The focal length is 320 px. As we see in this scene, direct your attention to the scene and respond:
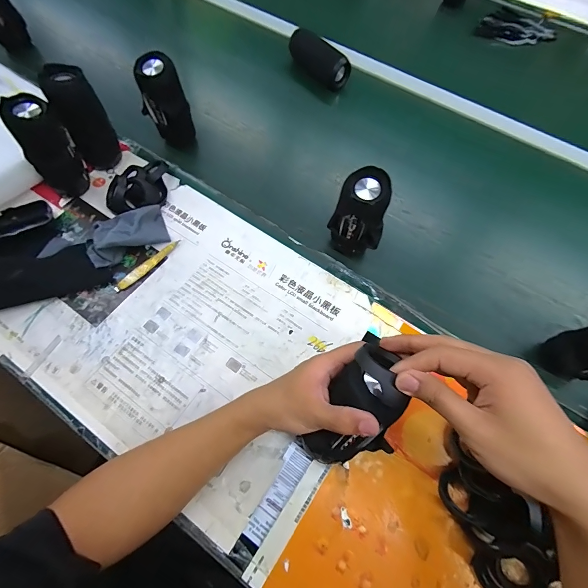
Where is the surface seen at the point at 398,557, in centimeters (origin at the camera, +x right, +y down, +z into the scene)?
(11.7, 29.5, 36.2)

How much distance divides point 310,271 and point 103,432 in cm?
35.6

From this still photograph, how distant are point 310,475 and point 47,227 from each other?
53.8 centimetres

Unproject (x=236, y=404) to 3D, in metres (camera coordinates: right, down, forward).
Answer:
(-0.062, 0.121, 0.352)

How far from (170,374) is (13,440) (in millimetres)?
297

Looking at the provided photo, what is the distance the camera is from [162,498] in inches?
13.15

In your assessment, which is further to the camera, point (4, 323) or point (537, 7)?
point (537, 7)

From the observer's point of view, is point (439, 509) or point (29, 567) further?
point (439, 509)

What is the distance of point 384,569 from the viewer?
1.171ft

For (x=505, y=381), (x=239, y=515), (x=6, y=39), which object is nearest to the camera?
(x=505, y=381)

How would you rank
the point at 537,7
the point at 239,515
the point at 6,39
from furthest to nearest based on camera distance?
the point at 537,7, the point at 6,39, the point at 239,515

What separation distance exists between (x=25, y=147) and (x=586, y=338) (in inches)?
32.47

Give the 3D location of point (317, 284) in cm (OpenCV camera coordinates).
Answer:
(3.7, -1.5, 50.5)

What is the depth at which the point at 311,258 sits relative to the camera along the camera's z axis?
0.525 metres

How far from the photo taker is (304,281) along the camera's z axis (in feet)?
1.663

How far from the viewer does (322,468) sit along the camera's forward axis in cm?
39.4

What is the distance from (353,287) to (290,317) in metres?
0.111

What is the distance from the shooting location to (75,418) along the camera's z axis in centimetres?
41.2

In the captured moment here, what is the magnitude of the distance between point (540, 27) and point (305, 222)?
32.42 inches

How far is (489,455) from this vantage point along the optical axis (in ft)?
0.753

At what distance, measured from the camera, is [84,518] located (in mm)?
317

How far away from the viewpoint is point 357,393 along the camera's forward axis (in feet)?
0.969

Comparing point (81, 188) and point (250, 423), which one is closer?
point (250, 423)
